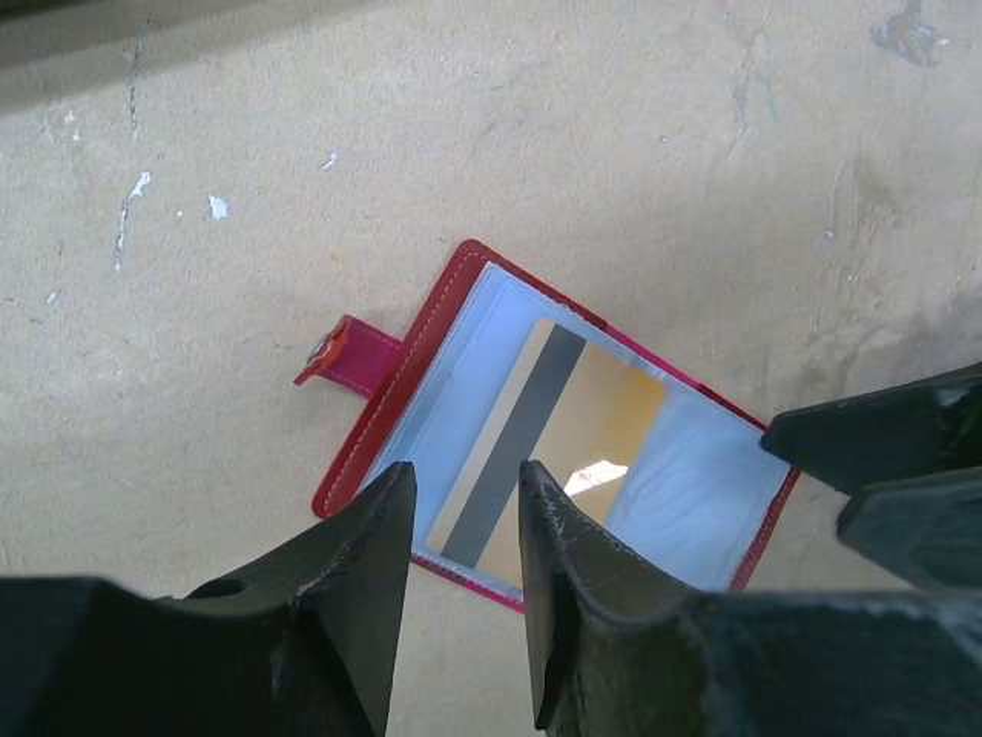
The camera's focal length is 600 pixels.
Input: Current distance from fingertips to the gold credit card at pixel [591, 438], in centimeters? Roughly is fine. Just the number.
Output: 7
